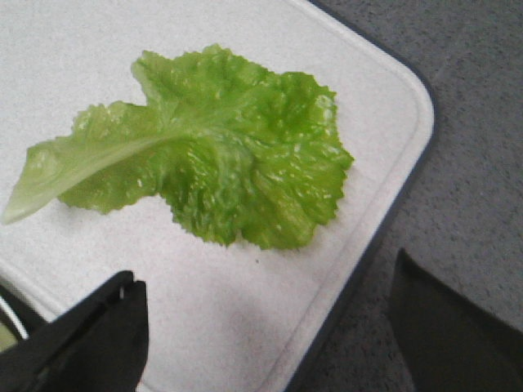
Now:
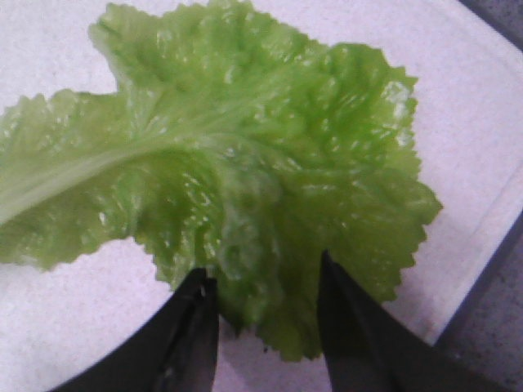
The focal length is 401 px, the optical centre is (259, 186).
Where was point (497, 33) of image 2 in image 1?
[389, 55]
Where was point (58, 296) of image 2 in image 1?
[123, 235]
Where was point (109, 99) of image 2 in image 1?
[144, 108]
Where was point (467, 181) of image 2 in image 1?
[377, 150]
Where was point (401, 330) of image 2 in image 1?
on the gripper
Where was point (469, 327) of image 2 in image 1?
[387, 242]
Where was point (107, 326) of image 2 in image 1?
[156, 251]
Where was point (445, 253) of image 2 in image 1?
[366, 195]
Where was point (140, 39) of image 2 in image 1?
[162, 73]
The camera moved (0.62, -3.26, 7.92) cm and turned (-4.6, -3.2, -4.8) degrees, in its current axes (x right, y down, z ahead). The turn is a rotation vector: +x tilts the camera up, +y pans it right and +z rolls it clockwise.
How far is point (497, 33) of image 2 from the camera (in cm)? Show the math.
Same point in image 1: (389, 55)
Lens distortion: small
Corrected for the turn = (389, 55) rotated by (4.6, 3.2, 4.8) degrees = (431, 28)
Parallax in x = 431 - 497 = -66 px
Pixels from centre = 431 - 259 = 172 px
Depth = (focal length * move right - pixels from centre * move ahead) / parallax = (401 * 0.62 - 172 * 7.92) / (-66) = (248.62 - 1362.24) / (-66) = -1113.62 / (-66) = 16.9 cm
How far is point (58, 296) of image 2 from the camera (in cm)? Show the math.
Same point in image 1: (123, 235)
Lens distortion: small
Corrected for the turn = (123, 235) rotated by (4.6, 3.2, 4.8) degrees = (146, 192)
Parallax in y = 192 - 296 = -104 px
Pixels from centre = 192 - 186 = 6 px
Depth = (focal length * move down - pixels from centre * move ahead) / parallax = (401 * (-3.26) - 6 * 7.92) / (-104) = (-1307.26 - 47.52) / (-104) = -1354.78 / (-104) = 13.0 cm
